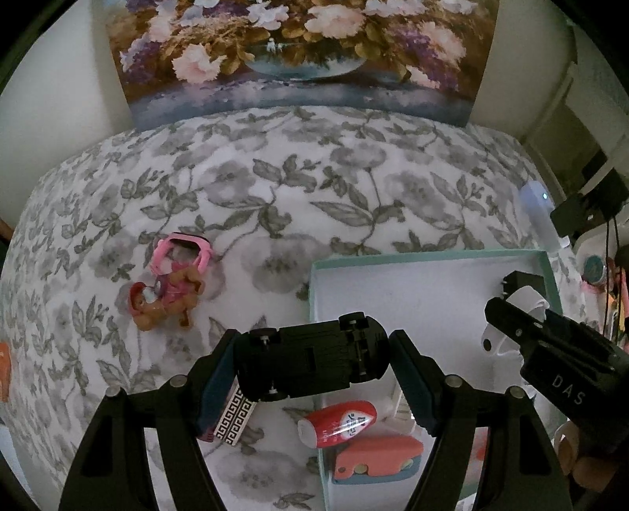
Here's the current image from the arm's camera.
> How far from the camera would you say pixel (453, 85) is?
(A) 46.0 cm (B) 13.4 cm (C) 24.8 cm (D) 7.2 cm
(C) 24.8 cm
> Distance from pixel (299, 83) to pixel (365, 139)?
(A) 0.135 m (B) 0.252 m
(A) 0.135 m
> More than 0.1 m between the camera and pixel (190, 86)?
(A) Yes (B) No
(A) Yes
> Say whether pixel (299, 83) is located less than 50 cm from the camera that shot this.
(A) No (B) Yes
(B) Yes
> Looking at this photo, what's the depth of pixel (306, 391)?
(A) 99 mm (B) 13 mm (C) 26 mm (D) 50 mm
(A) 99 mm
